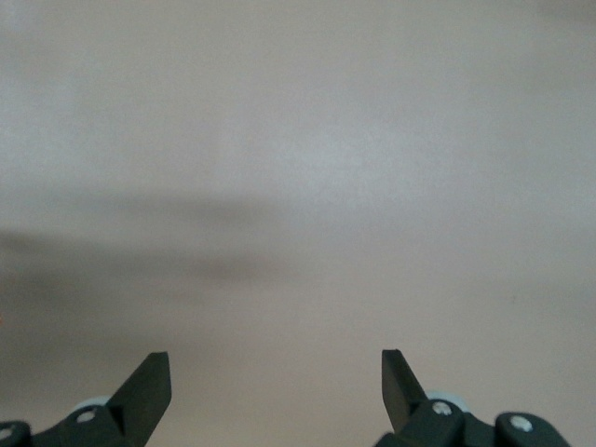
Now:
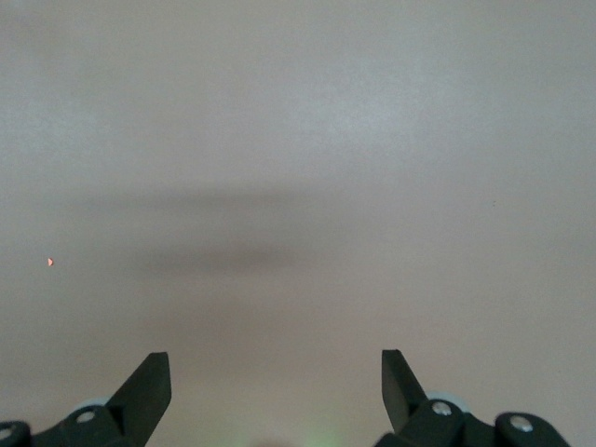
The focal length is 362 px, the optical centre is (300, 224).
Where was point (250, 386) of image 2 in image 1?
out of view
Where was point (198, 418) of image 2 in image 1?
out of view
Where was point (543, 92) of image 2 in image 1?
[569, 192]
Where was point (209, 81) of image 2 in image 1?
[219, 137]
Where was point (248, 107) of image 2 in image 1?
[259, 171]
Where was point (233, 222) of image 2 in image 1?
[226, 295]
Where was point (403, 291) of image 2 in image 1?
hidden
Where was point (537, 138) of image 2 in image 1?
[560, 237]
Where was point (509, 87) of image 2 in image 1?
[536, 182]
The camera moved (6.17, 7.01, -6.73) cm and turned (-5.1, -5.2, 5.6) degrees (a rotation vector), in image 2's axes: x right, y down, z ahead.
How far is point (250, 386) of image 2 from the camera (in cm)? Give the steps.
Match in image 1: out of view, so can't triangulate
Estimated depth: about 68.0 cm
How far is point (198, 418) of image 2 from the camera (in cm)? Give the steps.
Match in image 1: out of view, so can't triangulate
Estimated depth: about 69.9 cm
